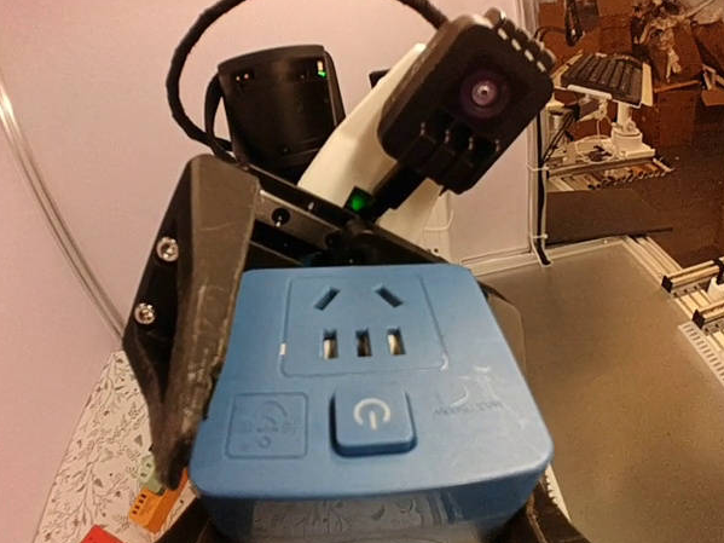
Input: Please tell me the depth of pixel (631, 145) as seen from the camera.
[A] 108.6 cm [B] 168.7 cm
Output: A
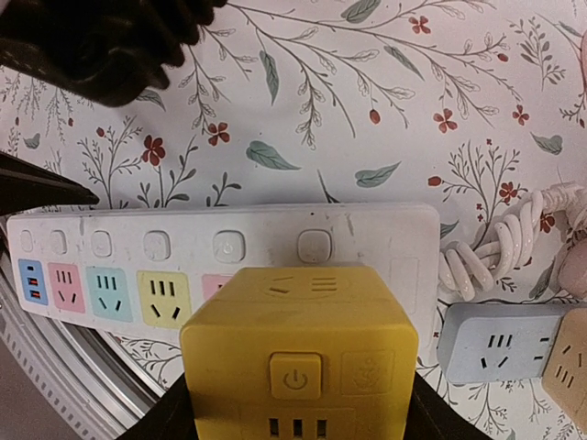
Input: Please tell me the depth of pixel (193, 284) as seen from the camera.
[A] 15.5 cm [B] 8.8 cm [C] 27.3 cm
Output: A
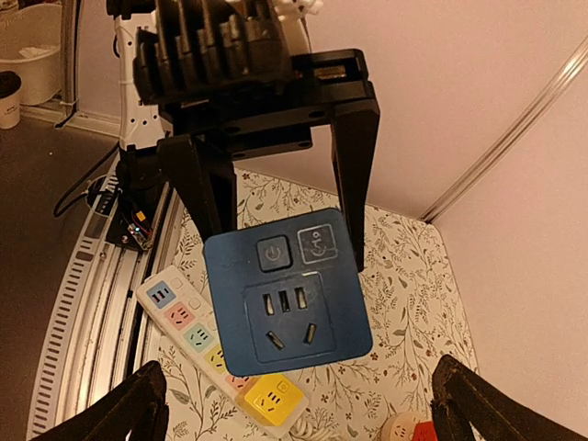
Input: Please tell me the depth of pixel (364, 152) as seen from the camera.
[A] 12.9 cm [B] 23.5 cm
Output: A
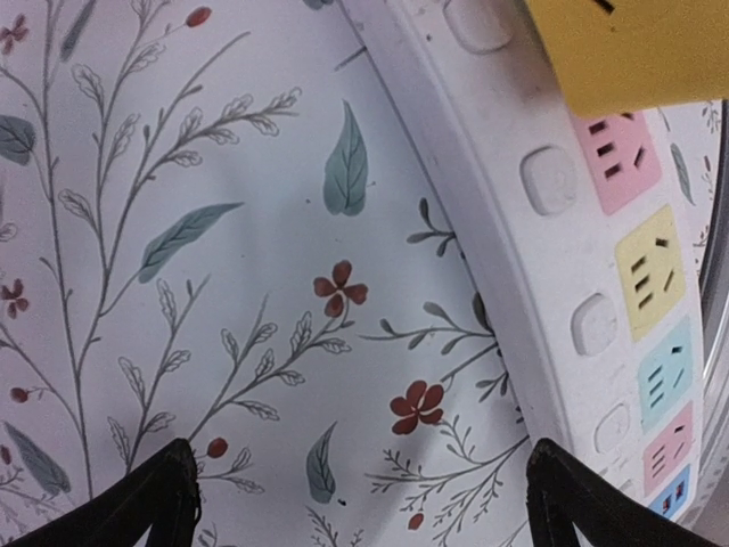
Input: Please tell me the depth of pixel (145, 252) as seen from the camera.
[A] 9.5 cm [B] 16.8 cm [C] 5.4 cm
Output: A
